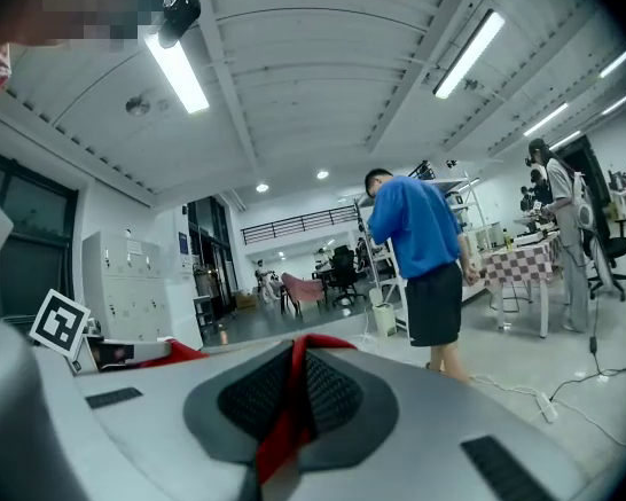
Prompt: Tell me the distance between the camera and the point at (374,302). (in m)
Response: The point at (374,302) appears at a camera distance of 2.26 meters.

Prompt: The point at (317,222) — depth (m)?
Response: The camera is separated from the point at (317,222) by 4.96 meters.

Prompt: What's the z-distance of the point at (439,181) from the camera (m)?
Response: The camera's distance to the point at (439,181) comes out to 2.21 meters.

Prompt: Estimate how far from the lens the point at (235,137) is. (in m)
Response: The z-distance from the camera to the point at (235,137) is 1.86 meters.

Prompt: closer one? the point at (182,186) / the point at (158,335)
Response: In the comparison between the point at (182,186) and the point at (158,335), the closer to the camera is the point at (158,335).

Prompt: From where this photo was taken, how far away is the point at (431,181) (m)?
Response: The point at (431,181) sits 2.19 meters from the camera.

